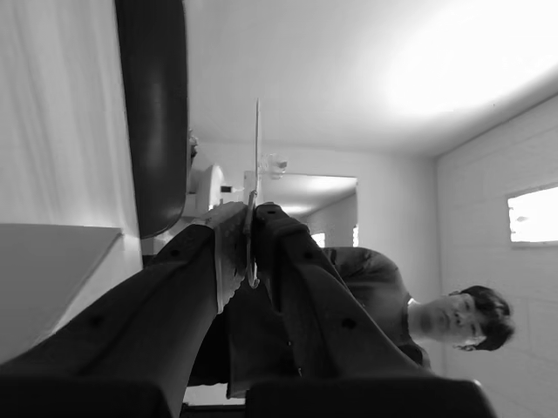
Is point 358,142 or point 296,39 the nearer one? point 296,39
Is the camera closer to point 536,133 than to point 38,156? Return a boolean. False
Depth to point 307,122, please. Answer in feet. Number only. 8.0
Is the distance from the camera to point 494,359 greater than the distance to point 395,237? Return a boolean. False
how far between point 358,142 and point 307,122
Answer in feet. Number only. 1.8
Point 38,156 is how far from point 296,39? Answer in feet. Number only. 5.0
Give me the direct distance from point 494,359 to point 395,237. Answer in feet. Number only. 3.6
